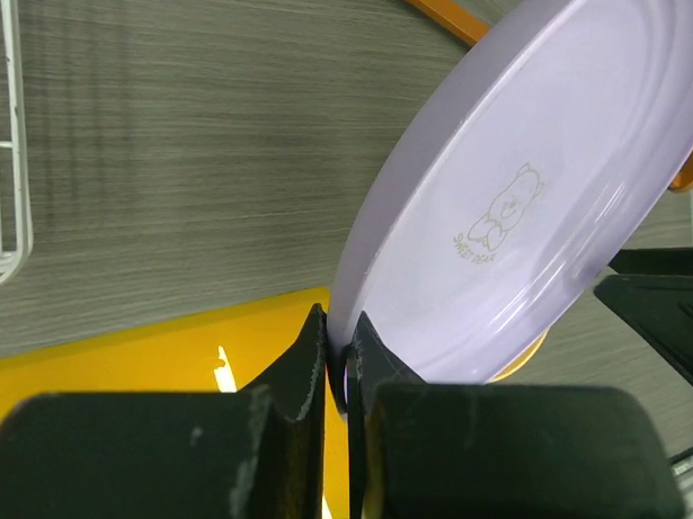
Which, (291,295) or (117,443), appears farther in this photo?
(291,295)

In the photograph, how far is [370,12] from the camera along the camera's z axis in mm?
370

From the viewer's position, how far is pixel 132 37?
0.295 m

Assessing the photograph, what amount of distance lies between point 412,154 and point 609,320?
50.7 centimetres

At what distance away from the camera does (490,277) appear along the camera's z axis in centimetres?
20.6

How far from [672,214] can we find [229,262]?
553 millimetres

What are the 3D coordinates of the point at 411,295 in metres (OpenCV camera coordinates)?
(0.025, 0.014, 0.172)

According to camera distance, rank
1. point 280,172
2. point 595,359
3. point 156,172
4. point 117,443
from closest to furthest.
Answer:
point 117,443 → point 156,172 → point 280,172 → point 595,359

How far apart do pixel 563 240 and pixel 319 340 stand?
161mm

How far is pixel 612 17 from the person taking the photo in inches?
5.07

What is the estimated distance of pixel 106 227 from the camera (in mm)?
288

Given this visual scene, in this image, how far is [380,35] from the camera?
1.227 ft

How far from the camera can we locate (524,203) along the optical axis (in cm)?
18.2

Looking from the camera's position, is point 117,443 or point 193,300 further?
point 193,300

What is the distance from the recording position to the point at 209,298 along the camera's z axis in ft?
1.036

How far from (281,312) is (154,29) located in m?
0.216

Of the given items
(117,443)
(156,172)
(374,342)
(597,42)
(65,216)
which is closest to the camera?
(117,443)

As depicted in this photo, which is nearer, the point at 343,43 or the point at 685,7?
the point at 685,7

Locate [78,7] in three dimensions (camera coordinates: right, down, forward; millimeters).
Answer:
(-172, -161, 282)

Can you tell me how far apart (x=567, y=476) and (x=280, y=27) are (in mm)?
368

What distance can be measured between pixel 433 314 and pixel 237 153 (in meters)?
0.203

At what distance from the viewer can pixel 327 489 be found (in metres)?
0.071

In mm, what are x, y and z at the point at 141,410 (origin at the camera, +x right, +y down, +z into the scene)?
(-15, 11, 33)
